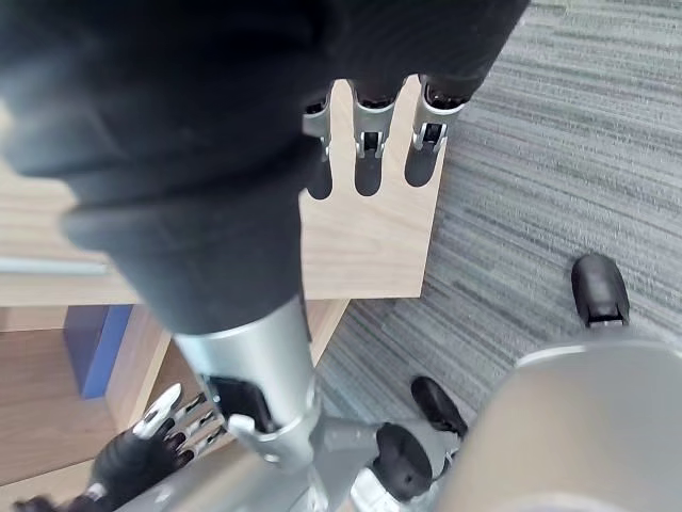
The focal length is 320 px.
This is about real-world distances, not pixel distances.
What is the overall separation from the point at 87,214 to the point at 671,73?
30.15 inches

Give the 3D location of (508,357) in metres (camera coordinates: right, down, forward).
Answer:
(0.339, 0.173, 0.616)

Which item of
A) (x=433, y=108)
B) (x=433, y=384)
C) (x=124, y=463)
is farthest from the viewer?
(x=433, y=384)

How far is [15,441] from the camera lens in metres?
0.518

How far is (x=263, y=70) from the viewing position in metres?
0.041

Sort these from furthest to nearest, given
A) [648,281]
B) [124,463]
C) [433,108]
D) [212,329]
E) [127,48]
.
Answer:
[648,281]
[124,463]
[433,108]
[212,329]
[127,48]

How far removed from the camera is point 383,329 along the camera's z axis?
0.792 metres

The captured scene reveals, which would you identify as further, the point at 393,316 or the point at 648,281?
the point at 393,316

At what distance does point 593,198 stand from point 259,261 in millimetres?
678

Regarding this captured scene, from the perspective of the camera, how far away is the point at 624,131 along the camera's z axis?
0.523 meters

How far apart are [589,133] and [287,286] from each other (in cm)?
69.7

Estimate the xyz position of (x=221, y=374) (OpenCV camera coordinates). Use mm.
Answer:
(-33, 32, 97)

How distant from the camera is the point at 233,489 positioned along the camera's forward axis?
21.7cm

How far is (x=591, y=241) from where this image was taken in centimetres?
54.8

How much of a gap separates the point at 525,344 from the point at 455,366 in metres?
0.144

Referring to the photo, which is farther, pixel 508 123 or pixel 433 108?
pixel 508 123

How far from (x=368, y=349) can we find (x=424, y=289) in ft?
0.708

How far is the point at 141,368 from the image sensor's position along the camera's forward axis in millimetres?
578

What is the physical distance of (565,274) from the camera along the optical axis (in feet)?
1.866

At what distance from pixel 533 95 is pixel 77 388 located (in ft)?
3.463

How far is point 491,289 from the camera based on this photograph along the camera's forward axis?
2.104 feet

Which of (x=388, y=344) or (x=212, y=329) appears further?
(x=388, y=344)

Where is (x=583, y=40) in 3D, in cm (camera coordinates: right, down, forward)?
(44.1, -39.7, 55.5)
